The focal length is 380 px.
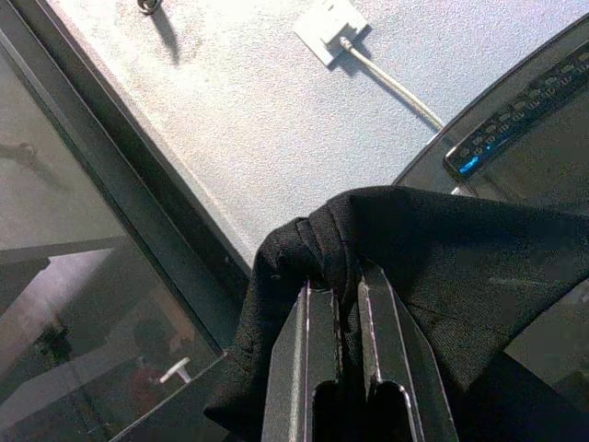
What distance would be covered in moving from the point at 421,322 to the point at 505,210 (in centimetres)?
4.2

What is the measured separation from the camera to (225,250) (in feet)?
1.807

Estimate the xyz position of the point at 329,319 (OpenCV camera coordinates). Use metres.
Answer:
(0.007, 0.022, 0.081)

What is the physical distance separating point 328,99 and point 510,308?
0.487 m

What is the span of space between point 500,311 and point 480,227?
0.080 feet

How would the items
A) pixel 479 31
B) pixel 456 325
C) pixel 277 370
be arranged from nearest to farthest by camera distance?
1. pixel 277 370
2. pixel 456 325
3. pixel 479 31

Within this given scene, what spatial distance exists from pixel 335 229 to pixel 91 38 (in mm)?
712

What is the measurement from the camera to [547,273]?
0.102 meters

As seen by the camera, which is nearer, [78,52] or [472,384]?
[472,384]

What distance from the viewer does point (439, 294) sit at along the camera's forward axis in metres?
0.105

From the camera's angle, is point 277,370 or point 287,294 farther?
point 287,294

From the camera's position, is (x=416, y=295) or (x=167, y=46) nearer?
(x=416, y=295)

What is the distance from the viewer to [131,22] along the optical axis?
615mm

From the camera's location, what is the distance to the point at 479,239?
0.358 ft

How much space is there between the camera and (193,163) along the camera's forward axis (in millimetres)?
610

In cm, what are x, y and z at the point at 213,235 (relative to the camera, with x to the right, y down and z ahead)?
(-12.2, 2.4, 55.1)

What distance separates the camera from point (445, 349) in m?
0.094

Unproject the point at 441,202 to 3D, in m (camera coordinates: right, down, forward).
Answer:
(0.043, -0.005, 0.111)

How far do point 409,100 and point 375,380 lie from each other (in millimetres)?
508

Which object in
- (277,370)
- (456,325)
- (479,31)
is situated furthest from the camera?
(479,31)

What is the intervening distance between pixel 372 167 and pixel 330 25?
8.15 inches

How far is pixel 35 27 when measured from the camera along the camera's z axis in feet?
1.980

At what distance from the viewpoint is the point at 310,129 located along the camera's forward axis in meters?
0.556
